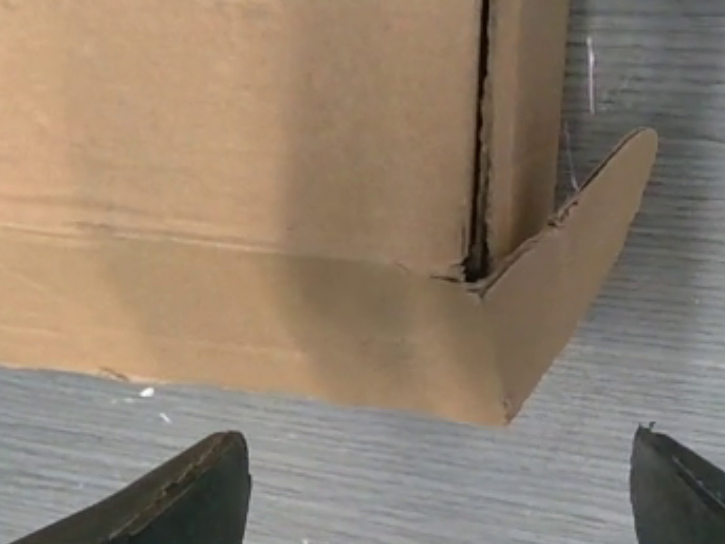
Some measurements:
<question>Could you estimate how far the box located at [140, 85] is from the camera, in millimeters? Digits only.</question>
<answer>155</answer>
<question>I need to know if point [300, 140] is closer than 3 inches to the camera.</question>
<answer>No</answer>
